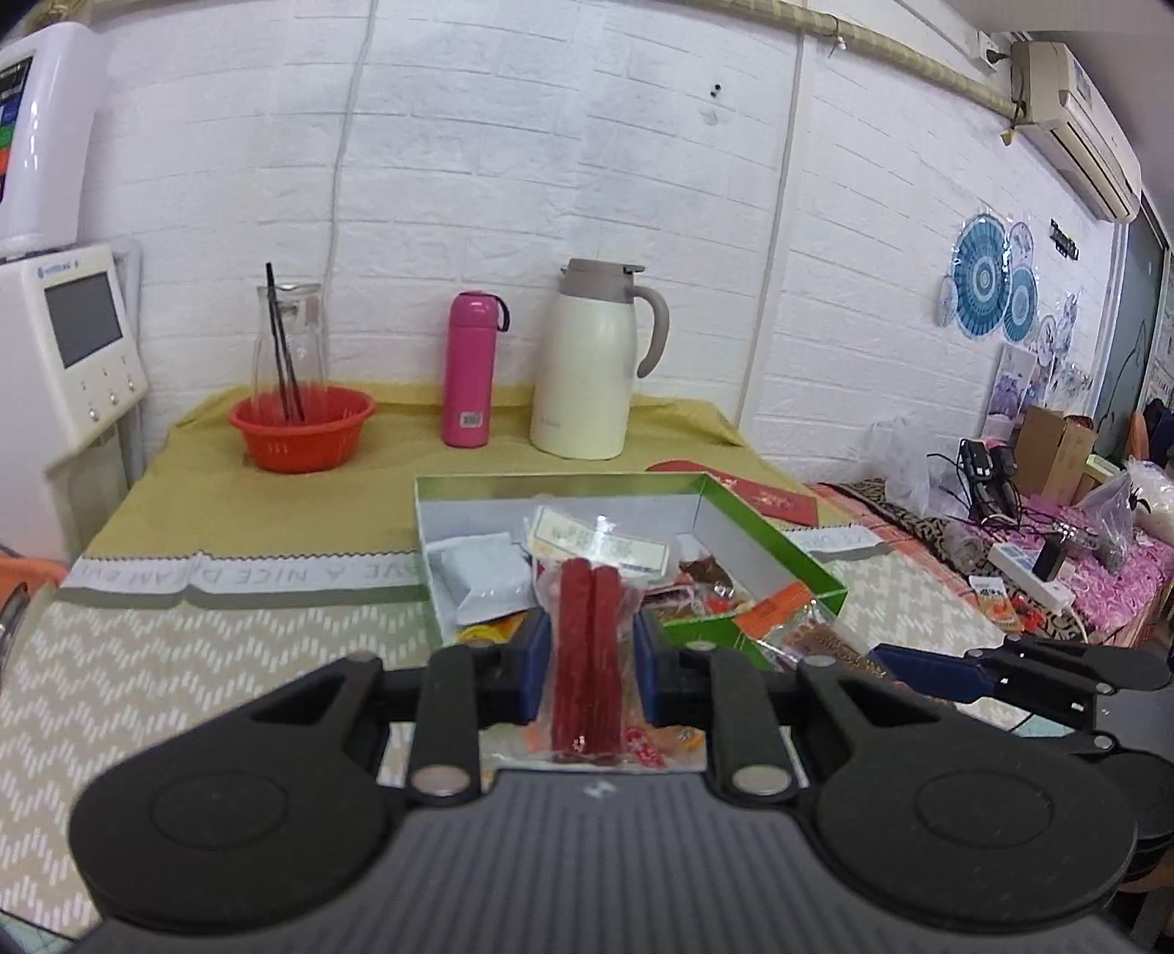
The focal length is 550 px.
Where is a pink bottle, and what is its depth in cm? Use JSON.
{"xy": [475, 326], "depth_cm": 64.1}
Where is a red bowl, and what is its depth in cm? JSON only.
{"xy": [320, 445], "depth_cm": 53.4}
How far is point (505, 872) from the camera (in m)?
0.04
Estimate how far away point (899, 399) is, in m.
1.07
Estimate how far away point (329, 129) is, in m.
0.52
